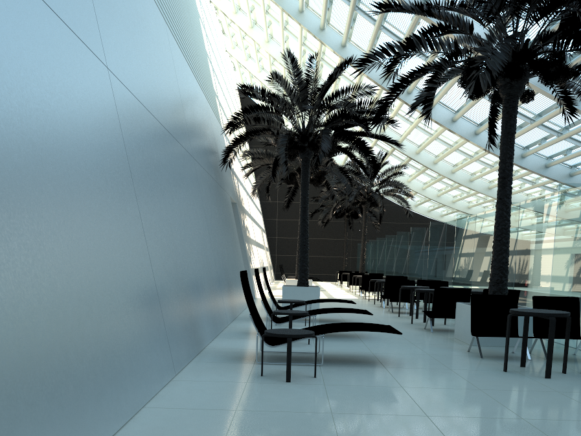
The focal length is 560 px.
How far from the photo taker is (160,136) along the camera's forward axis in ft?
27.3

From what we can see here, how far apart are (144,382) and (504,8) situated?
860 centimetres

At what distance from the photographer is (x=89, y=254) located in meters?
4.30

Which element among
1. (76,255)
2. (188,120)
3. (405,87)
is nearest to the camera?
(76,255)

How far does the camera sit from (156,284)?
609cm

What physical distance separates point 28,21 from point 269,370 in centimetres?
412

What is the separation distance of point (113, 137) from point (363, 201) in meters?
23.2

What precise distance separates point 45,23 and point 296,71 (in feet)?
34.1

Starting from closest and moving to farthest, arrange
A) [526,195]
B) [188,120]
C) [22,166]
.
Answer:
[22,166] → [188,120] → [526,195]

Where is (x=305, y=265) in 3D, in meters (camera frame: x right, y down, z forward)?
(0.40, 1.29, 15.37)

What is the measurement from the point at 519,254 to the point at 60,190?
10093 millimetres

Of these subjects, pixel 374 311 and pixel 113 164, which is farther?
pixel 374 311

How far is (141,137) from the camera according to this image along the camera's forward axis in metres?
7.08

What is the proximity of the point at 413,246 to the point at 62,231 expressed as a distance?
17689mm

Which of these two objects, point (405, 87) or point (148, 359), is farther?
point (405, 87)

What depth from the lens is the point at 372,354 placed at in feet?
25.8

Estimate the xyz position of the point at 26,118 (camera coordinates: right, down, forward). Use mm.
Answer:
(-1688, -617, 3799)

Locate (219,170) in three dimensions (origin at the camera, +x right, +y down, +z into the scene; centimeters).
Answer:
(-193, -126, 1585)

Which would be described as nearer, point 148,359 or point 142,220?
point 148,359

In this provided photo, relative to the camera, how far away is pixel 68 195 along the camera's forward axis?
4.18 metres

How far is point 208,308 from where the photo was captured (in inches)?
360

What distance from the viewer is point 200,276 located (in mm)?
9027

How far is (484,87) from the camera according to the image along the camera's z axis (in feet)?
27.3
